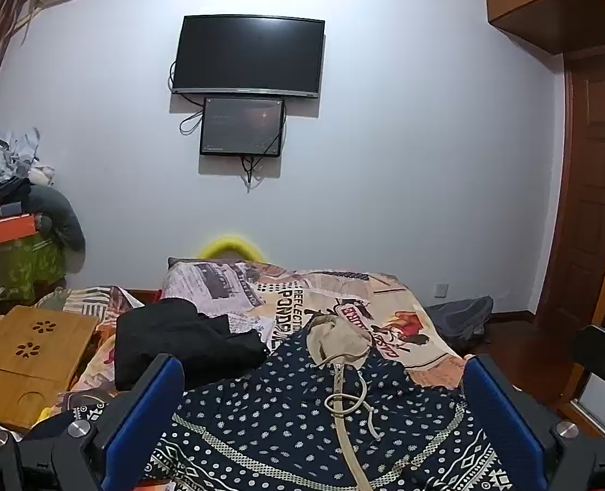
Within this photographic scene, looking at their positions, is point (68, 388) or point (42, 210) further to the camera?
point (42, 210)

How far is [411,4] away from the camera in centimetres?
148.8

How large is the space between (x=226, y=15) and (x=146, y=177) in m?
0.918

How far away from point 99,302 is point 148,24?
1.410m

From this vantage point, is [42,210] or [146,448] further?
[42,210]

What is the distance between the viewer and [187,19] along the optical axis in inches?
52.50

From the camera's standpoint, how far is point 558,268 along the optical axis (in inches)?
69.81

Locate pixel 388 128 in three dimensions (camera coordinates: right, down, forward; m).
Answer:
(0.444, -0.621, 1.656)

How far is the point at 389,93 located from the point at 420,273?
41.05 inches

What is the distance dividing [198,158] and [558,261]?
230.6cm

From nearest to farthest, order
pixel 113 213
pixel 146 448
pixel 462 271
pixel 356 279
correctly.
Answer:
pixel 146 448 → pixel 356 279 → pixel 113 213 → pixel 462 271

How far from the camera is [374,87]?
1.593 metres

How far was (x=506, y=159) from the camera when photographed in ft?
5.846

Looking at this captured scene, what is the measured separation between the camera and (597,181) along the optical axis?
56.15 inches

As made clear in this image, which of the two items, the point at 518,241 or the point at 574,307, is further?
the point at 518,241

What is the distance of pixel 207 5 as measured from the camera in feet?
4.508

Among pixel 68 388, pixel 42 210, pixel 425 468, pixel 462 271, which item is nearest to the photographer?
pixel 425 468

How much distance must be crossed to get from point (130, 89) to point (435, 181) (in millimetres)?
1721

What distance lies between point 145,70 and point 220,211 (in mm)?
864

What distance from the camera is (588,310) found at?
146.3 cm

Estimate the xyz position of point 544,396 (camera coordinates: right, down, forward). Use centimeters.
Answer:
(116.9, 72.8, 119.7)

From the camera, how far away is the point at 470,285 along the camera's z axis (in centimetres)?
195.0

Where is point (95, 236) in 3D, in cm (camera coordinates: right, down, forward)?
(-112.4, -6.3, 157.7)
